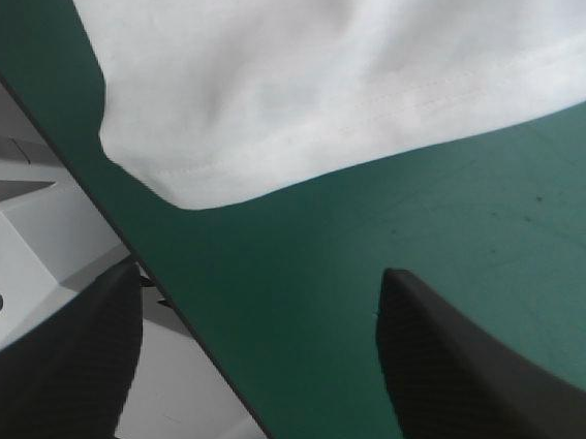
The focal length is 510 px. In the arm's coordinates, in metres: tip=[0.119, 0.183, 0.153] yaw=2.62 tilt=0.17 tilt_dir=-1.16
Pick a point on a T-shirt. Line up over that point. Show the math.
T-shirt: at (266, 68)
Spot straight below the gripper: (284, 203)
Gap right in the picture ≈ -0.008 m
Gap up in the picture ≈ 0.051 m
Picture right, in the arm's axes = (cos(yaw), sin(yaw)) = (cos(2.62), sin(2.62)) = (-0.867, 0.498)
Picture up, in the arm's axes = (-sin(yaw), cos(yaw)) = (-0.498, -0.867)
Move = gap right · picture right + gap up · picture up = -0.008 · (-0.867, 0.498) + 0.051 · (-0.498, -0.867) = (-0.018, -0.048) m
Target = tip + move = (0.119, 0.183) + (-0.018, -0.048) = (0.101, 0.135) m
Length of the move = √((-0.018)² + (-0.048)²) = 0.051 m
Lined up before moving (within 0.02 m)? 0.051 ≥ 0.02, so no
